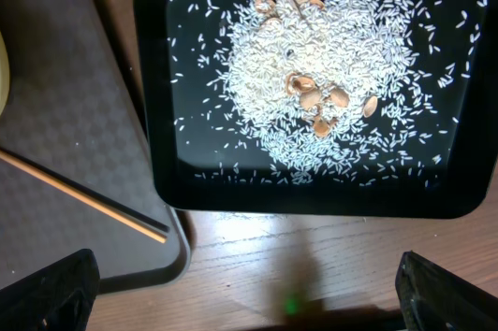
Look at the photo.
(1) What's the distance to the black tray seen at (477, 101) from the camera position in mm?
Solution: 243 millimeters or so.
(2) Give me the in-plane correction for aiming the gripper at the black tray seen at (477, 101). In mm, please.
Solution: The offset is 188 millimeters right and 19 millimeters up.
